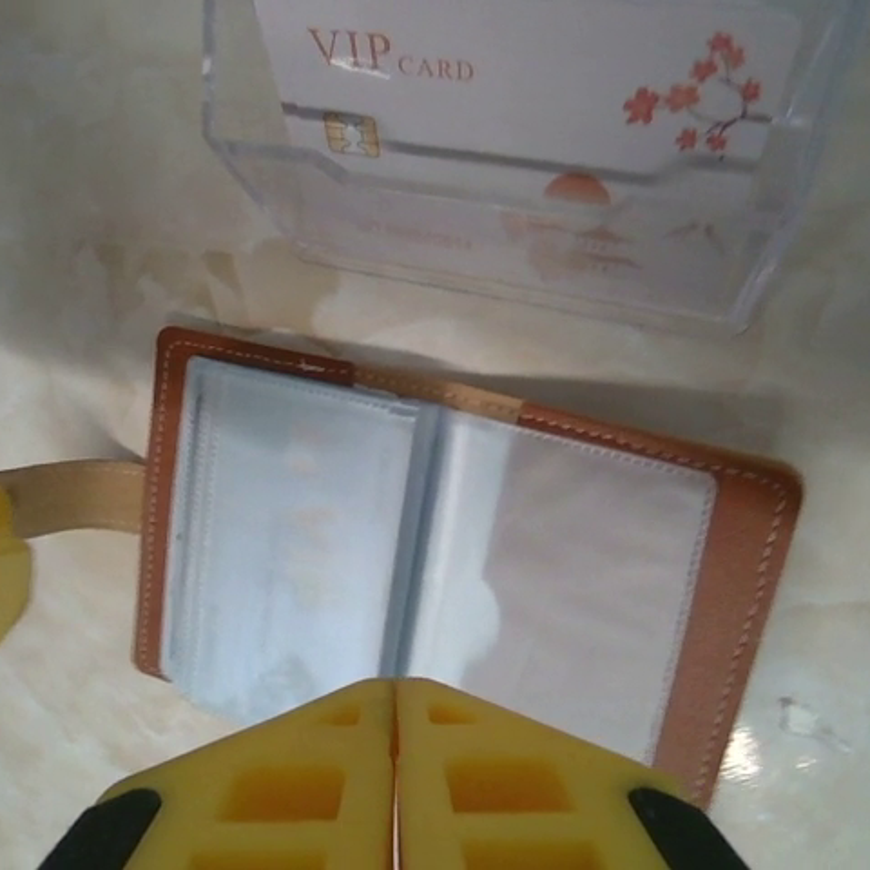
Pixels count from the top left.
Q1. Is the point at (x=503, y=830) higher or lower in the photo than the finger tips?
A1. Lower

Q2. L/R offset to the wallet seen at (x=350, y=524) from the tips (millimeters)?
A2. Left 10 mm

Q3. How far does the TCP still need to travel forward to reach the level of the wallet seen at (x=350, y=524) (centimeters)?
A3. 7.5 cm

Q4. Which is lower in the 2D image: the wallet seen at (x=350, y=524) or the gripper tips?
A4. The gripper tips

